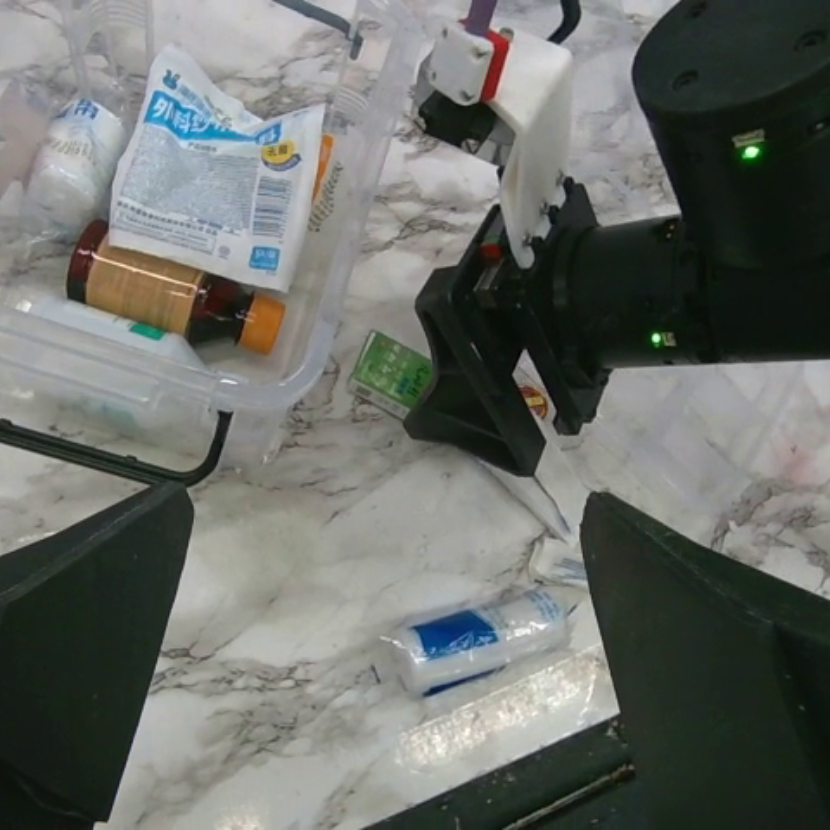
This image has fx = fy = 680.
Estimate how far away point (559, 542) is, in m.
0.38
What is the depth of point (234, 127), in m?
0.34
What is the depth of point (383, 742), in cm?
32.5
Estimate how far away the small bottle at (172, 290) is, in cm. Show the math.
Actual size ≈ 9.9 cm
Opposite edges: (72, 255), (279, 329)
Size in pixels = sqrt((279 - 72)^2 + (329 - 255)^2) = 220 px
Distance from the camera = focal length * actual size / size in pixels = 680 * 9.9 / 220 = 30.6 cm
